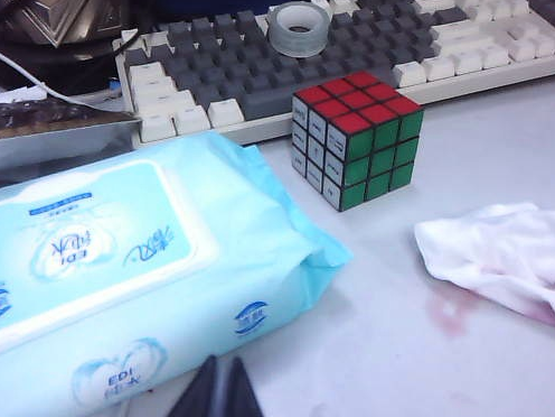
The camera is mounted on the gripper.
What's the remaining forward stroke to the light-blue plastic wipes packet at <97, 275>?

91 mm.

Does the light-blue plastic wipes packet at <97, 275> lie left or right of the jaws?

Left.

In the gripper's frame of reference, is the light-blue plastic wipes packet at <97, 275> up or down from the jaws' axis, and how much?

60 mm down.

